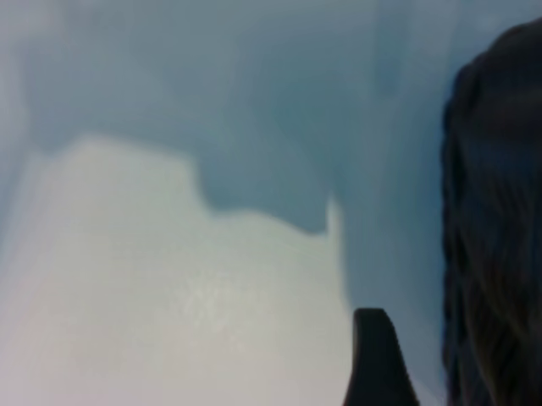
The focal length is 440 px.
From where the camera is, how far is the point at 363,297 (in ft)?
0.616
